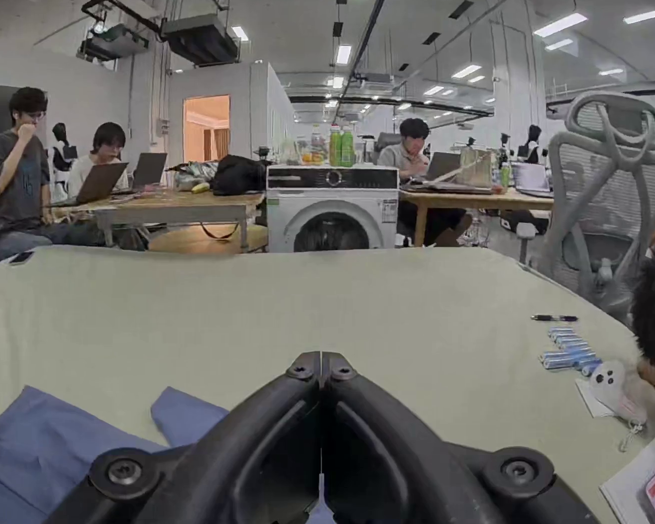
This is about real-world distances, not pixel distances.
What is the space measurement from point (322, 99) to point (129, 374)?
311.48 inches

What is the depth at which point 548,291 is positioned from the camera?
623mm

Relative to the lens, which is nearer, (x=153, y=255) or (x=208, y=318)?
(x=208, y=318)

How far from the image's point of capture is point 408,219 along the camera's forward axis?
1453mm

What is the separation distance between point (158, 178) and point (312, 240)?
1020 millimetres

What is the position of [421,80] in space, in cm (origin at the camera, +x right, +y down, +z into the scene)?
(276.6, -512.7, 679.8)

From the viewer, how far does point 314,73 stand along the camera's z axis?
670.5cm

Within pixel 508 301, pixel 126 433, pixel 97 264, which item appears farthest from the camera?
pixel 97 264

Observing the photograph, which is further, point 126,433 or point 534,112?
point 534,112

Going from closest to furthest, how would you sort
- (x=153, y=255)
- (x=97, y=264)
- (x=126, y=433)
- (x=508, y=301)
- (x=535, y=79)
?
1. (x=126, y=433)
2. (x=508, y=301)
3. (x=97, y=264)
4. (x=153, y=255)
5. (x=535, y=79)

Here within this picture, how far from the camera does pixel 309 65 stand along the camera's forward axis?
257.71 inches

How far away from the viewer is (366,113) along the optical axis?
22.841 ft

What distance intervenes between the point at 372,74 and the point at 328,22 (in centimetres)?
189.3

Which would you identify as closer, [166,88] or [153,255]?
[153,255]

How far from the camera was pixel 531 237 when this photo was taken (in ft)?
3.151

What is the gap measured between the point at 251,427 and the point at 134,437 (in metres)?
0.318

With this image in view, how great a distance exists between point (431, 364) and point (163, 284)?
0.651 meters

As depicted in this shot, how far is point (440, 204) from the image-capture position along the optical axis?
3.927 ft

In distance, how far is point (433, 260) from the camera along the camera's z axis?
2.903 feet

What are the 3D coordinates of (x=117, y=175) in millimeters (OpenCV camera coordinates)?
(-1033, -398, 1099)

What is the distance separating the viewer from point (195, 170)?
1.260 m

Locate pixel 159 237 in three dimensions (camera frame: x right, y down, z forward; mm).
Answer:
(-1066, -135, 1604)

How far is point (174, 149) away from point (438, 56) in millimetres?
7484
